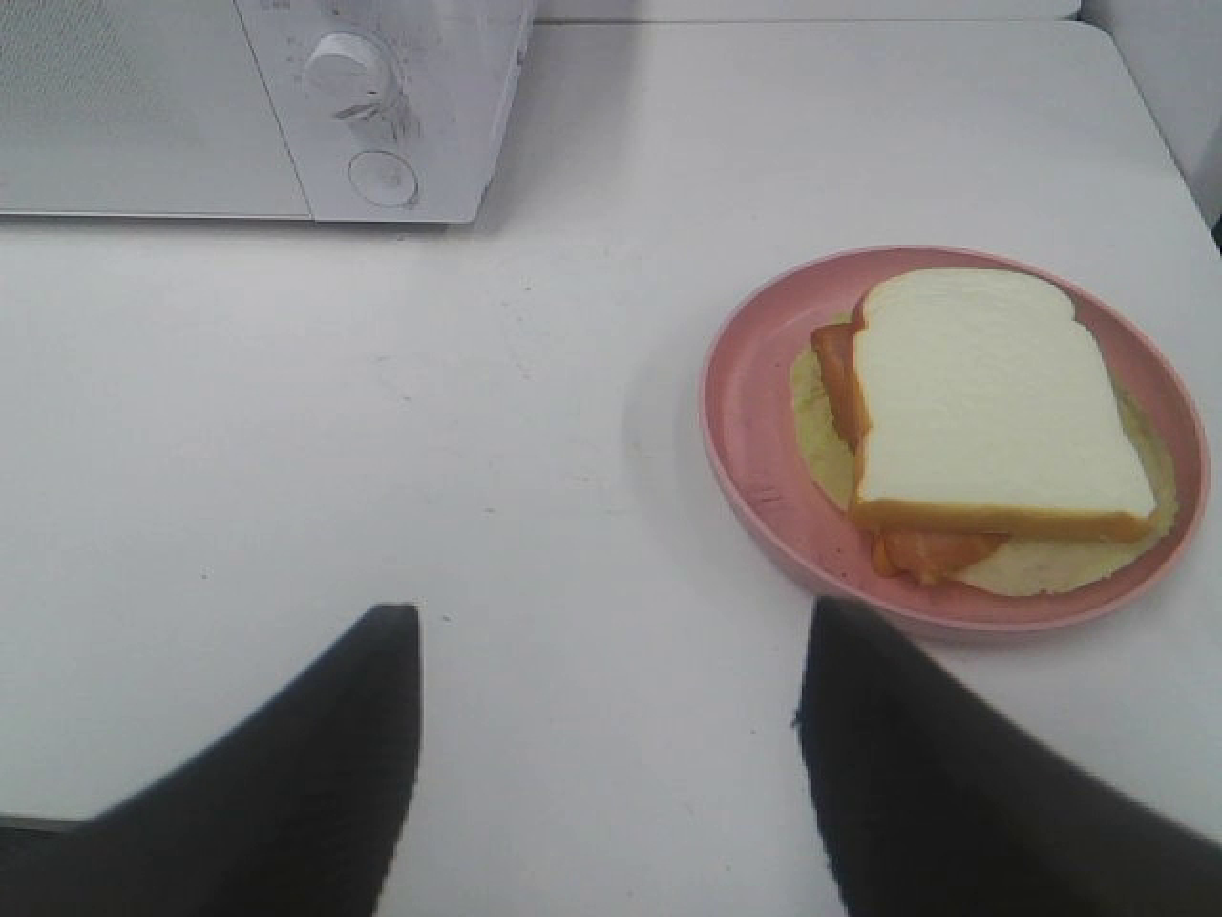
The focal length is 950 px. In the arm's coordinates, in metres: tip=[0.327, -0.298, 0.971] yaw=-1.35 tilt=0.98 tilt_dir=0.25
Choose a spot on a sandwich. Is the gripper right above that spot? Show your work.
Sandwich: at (984, 409)
Going straight down, the gripper lands: below the picture
Gap right in the picture ≈ 0.144 m
Gap up in the picture ≈ 0.178 m
Picture right, in the arm's axes = (cos(yaw), sin(yaw)) = (cos(-1.35), sin(-1.35)) = (0.219, -0.976)
Picture up, in the arm's axes = (-sin(yaw), cos(yaw)) = (0.976, 0.219)
Move = gap right × picture right + gap up × picture up = 0.144 × (0.219, -0.976) + 0.178 × (0.976, 0.219) = (0.205, -0.102) m
Goal = tip + move = (0.327, -0.298) + (0.205, -0.102) = (0.532, -0.400) m
Length of the move = √(0.205² + (-0.102)²) = 0.229 m
Lined up (within 0.02 m)? 0.229 ≥ 0.02, so no
